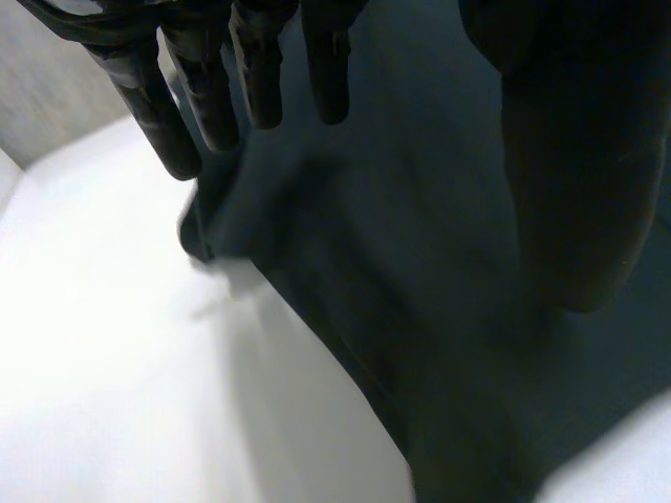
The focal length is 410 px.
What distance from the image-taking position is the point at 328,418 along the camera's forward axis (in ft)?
0.621

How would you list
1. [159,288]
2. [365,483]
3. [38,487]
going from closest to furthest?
[365,483] → [38,487] → [159,288]

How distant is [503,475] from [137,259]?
308 millimetres

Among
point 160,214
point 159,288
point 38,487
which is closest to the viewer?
point 38,487

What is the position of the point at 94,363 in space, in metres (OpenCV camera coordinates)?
(-0.159, 0.071, 0.268)

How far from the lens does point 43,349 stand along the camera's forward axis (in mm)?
303

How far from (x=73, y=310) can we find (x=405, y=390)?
10.84 inches

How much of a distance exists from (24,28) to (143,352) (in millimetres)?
605

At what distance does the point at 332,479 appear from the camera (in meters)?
0.171

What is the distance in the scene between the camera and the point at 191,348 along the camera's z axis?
0.246m

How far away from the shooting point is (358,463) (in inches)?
6.79

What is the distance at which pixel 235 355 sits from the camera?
23.2cm

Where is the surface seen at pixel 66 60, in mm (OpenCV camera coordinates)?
(-413, -299, 624)

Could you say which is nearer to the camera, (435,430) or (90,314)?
(435,430)

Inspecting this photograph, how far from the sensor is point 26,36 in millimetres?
593

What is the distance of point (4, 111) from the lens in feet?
2.071

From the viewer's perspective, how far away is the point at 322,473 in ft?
0.569

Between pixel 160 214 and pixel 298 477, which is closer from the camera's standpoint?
pixel 298 477

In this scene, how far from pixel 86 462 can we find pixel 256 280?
0.444ft

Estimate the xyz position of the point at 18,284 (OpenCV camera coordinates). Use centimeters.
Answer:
(-30.7, 2.9, 39.4)

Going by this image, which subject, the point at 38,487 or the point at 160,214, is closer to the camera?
the point at 38,487

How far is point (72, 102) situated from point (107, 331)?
1.781 ft

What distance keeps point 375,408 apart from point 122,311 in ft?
0.681
